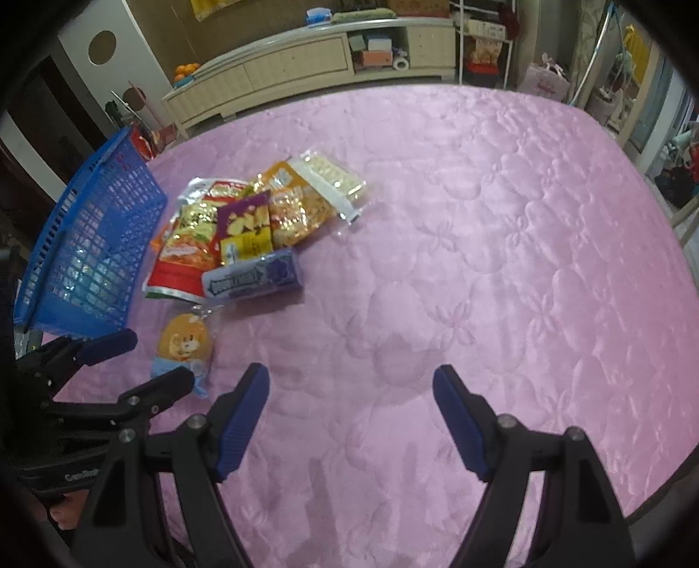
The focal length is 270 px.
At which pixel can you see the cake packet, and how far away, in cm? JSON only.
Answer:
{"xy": [186, 345], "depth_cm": 16.7}

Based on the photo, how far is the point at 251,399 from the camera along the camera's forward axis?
3.63 inches

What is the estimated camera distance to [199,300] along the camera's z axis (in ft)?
0.630

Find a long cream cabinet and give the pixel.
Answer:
[306,66]

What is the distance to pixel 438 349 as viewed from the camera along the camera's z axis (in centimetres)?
16.3

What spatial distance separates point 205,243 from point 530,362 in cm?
26.9

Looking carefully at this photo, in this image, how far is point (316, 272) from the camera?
201mm

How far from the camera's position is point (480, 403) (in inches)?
3.20

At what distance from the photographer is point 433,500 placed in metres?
0.123

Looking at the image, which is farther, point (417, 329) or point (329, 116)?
point (329, 116)

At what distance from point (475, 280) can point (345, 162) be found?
0.569ft

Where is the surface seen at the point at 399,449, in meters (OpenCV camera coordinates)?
(0.029, 0.093, 0.142)

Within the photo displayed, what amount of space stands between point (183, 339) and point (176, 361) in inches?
0.71

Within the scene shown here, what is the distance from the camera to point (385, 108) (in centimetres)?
28.8

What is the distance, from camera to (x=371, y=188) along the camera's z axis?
22.8 centimetres

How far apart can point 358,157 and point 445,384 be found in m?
0.234

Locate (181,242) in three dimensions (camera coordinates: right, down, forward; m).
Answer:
(-0.149, -0.048, 0.199)

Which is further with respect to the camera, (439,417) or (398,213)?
(398,213)

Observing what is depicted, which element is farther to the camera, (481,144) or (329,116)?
(329,116)

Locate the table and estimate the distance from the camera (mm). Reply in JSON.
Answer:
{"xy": [524, 219], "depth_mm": 189}
